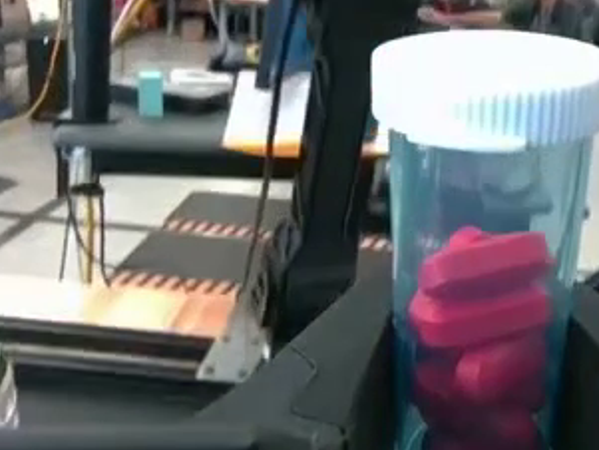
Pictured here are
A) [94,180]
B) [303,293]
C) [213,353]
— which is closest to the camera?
[303,293]

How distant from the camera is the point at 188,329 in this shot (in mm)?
711

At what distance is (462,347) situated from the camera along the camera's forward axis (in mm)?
77

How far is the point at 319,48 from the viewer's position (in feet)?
1.447

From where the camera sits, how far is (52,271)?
100.61 inches

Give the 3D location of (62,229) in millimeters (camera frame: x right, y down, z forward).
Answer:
(-966, 14, 2881)

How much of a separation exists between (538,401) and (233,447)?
0.188 feet

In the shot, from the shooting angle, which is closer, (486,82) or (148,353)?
(486,82)

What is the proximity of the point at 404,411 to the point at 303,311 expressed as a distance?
18.84 inches

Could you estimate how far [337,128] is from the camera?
18.94 inches

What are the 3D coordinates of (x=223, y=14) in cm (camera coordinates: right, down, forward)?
(-60.5, -172.2, 534.8)

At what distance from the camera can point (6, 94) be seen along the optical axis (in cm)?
428.7

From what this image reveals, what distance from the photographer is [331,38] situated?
1.421 feet

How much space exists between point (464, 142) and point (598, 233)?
329.3 centimetres

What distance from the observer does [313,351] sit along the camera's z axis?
0.248 feet

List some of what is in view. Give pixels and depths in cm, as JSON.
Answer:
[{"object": "white cap", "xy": [492, 88], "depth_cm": 6.0}]

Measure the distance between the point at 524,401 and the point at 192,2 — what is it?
558.8 centimetres

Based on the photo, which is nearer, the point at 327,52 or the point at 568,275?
the point at 568,275
